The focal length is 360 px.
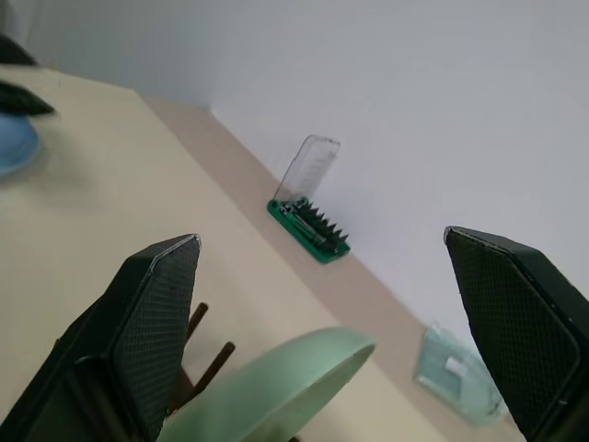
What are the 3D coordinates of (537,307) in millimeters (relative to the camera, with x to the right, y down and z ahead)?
(45, 15, 65)

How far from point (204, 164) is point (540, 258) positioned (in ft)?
2.096

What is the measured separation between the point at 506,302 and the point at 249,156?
30.14 inches

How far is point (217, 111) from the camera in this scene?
2.866 feet

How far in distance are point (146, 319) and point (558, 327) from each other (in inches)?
2.83

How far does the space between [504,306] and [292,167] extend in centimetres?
57.1

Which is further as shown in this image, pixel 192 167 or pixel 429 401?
pixel 192 167

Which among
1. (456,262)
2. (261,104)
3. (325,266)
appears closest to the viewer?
(456,262)

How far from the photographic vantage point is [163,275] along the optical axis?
0.076 metres

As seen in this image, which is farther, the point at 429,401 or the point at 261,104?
the point at 261,104

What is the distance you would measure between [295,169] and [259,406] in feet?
1.868

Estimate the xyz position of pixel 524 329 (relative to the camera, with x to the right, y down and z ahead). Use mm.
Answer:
(45, 20, 68)

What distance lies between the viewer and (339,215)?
28.12 inches

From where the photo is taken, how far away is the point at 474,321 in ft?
0.284

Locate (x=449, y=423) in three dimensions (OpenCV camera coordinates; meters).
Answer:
(0.206, 0.258, 0.461)

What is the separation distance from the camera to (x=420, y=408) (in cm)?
45.5

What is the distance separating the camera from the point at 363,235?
68.9 centimetres

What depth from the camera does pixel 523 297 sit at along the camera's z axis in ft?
0.224

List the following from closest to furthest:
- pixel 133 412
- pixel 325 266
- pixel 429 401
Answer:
pixel 133 412 < pixel 429 401 < pixel 325 266

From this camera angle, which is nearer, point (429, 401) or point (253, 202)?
point (429, 401)

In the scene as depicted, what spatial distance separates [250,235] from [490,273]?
1.628 feet

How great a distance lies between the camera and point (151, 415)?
69 millimetres

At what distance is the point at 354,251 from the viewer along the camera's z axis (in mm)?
701
